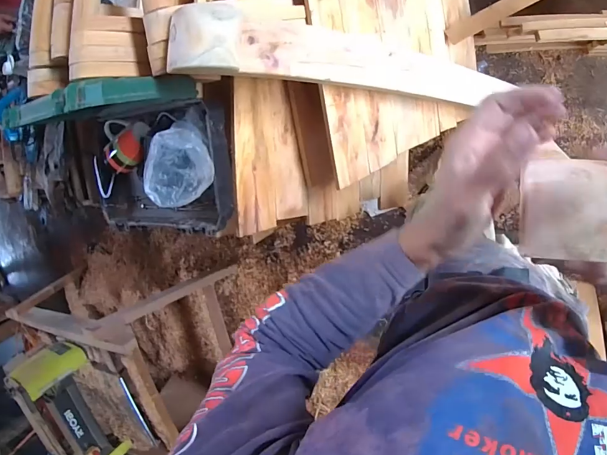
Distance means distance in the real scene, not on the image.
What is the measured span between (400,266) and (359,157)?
0.519 m

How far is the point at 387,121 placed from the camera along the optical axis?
2.735 ft

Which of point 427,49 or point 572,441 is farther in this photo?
point 427,49

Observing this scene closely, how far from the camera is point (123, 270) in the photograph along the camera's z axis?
211.9cm

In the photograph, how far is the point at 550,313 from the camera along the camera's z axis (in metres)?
0.351

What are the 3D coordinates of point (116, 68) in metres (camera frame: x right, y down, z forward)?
(-0.312, -0.254, 0.532)

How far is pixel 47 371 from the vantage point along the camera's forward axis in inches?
47.10

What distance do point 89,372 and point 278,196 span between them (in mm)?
1195

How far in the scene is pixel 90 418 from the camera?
131.9cm

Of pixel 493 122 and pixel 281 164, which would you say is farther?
pixel 281 164

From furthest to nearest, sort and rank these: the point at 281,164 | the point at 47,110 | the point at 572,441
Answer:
the point at 281,164
the point at 47,110
the point at 572,441

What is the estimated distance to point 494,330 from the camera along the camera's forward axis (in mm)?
301

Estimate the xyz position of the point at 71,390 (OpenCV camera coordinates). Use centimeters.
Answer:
(-97.5, 65.8, 126.3)

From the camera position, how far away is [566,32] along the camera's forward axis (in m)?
0.714

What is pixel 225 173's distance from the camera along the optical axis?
0.721m

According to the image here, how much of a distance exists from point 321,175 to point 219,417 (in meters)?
0.700

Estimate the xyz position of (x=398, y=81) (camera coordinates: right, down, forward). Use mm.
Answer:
(193, -306, 738)

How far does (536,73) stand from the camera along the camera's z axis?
1066 millimetres

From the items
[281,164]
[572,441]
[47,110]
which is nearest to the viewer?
[572,441]

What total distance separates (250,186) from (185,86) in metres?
0.239

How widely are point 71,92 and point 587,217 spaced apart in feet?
1.962

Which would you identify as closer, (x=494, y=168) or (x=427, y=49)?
(x=494, y=168)

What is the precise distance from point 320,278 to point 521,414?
20.7 cm
